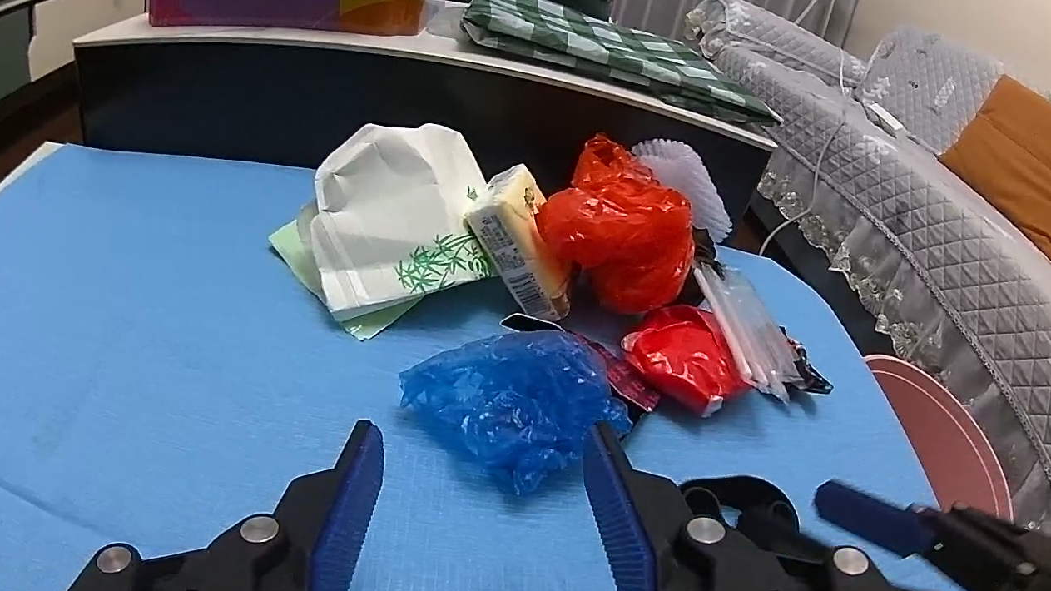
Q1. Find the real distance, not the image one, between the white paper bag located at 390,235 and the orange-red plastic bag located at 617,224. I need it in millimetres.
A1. 110

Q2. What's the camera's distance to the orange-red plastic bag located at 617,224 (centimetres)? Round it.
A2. 24

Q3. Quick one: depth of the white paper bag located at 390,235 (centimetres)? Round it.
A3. 25

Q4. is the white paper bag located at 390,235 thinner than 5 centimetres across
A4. no

